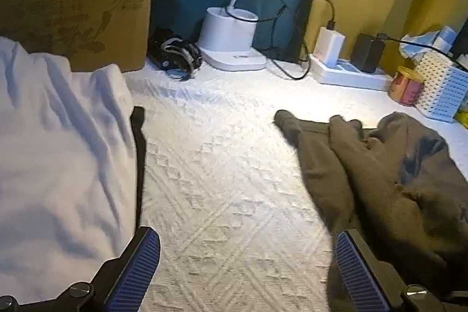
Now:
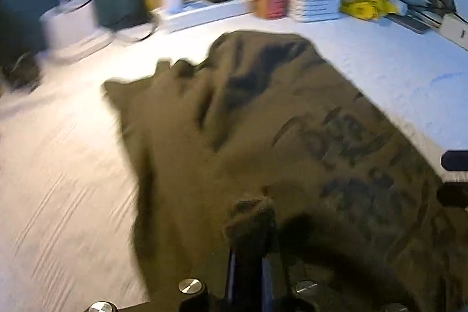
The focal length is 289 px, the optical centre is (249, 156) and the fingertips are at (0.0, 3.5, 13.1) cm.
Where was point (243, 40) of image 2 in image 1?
[408, 125]
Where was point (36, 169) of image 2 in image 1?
[207, 167]
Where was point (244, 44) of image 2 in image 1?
[409, 129]
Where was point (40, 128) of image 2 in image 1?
[205, 124]
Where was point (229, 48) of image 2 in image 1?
[401, 130]
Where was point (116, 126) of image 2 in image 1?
[294, 160]
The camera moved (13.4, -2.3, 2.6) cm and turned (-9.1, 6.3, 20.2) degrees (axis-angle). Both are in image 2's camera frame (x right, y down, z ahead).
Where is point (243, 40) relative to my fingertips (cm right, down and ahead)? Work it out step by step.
Match in image 1: (408, 125)
Lens distortion: too large to triangulate
Depth by eye ≈ 30.0 cm
Right of the camera ≈ -0.6 cm
Down from the camera ≈ -12.8 cm
From the fingertips = (right, down, depth) − fingertips = (-0.6, -12.8, 30.0) − (0.0, 3.5, 13.1) = (-0.6, -16.3, 16.9) cm
Between the fingers? no
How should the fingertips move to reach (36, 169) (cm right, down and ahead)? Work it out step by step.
Match in image 1: (207, 167)
Lens distortion: too large to triangulate
Depth by eye ≈ 21.6 cm
Right of the camera ≈ -19.9 cm
Down from the camera ≈ 1.2 cm
From the fingertips = (right, down, depth) − fingertips = (-19.9, 1.2, 21.6) − (0.0, 3.5, 13.1) = (-19.9, -2.3, 8.5) cm
Between the fingers? no
